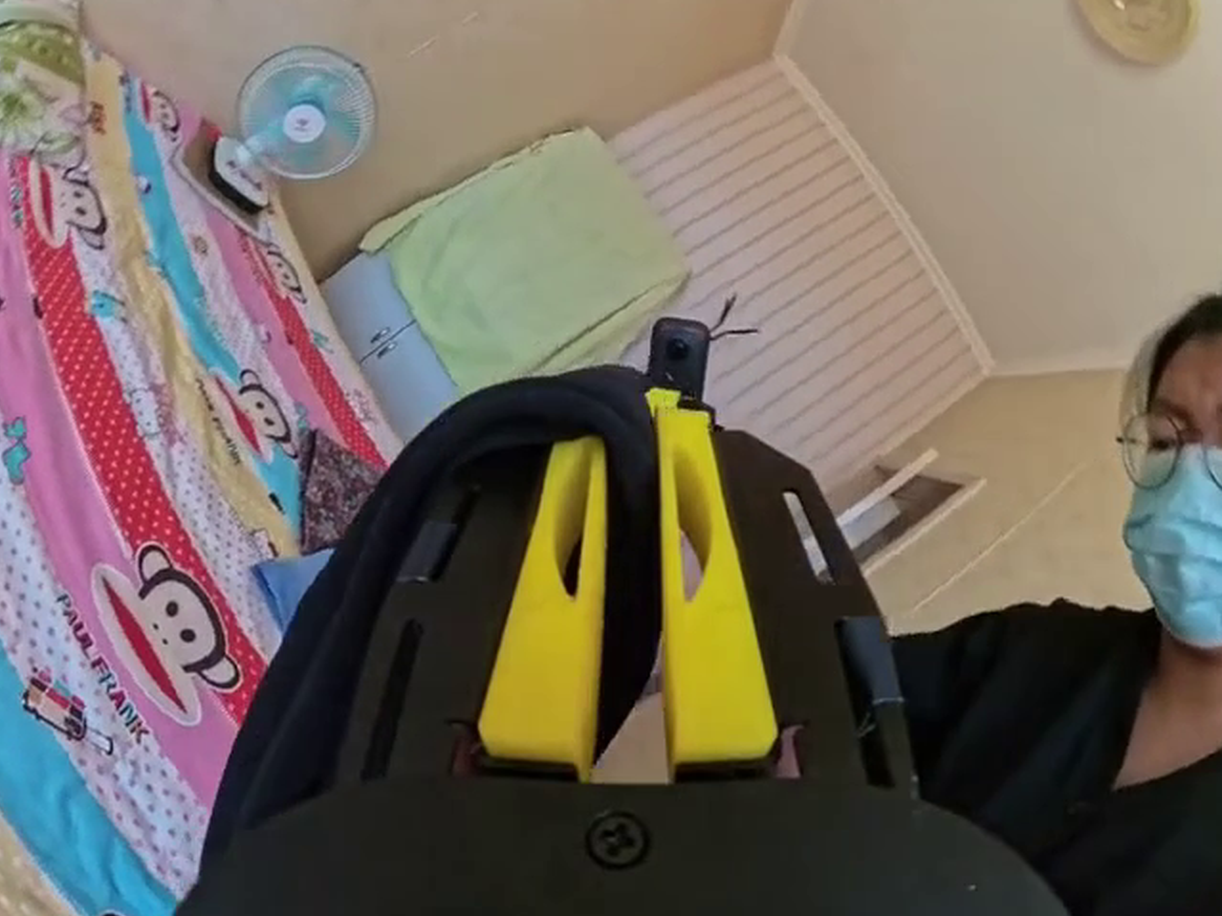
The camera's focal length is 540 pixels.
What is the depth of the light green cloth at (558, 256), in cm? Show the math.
Actual size: about 120.2 cm
Endpoints: (423, 329), (649, 208)
Size in the image = sqrt((649 - 423)^2 + (329 - 208)^2) = 256 px
Distance from the camera = focal length * actual size / size in the image = 540 * 120.2 / 256 = 253.5 cm
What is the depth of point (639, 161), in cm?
265.4
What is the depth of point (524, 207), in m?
2.37
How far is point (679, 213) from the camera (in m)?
2.67
